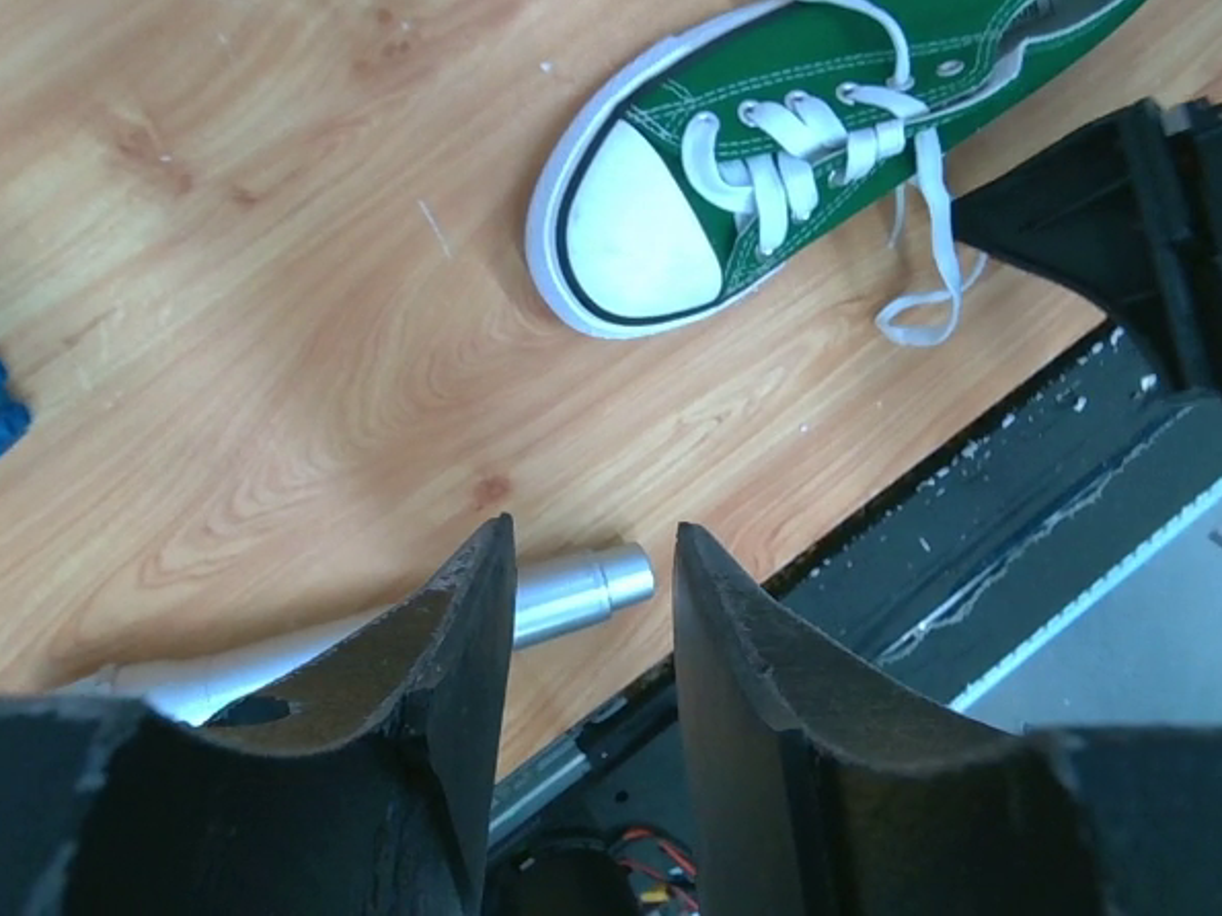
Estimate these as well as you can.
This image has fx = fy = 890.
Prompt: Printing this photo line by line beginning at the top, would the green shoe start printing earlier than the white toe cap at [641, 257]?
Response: yes

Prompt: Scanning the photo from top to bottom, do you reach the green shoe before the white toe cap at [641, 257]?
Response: yes

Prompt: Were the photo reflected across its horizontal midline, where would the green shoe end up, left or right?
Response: right

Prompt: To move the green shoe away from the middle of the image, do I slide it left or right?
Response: right

